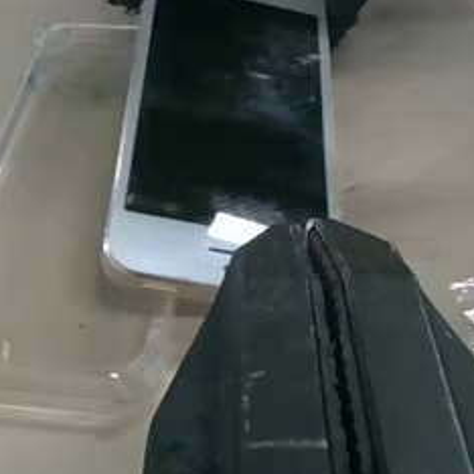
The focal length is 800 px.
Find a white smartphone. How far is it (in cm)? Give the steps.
Pixel: (227, 128)
Endpoints: (126, 114), (332, 148)
Span in pixels = √((332 - 126)² + (148 - 114)²) = 209 px
Actual span ≈ 5.2 cm
Distance = focal length × actual span / span in pixels = 800 × 5.2 / 209 = 19.9 cm
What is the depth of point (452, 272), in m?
0.186
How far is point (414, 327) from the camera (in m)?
0.071
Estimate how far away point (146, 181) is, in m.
0.187
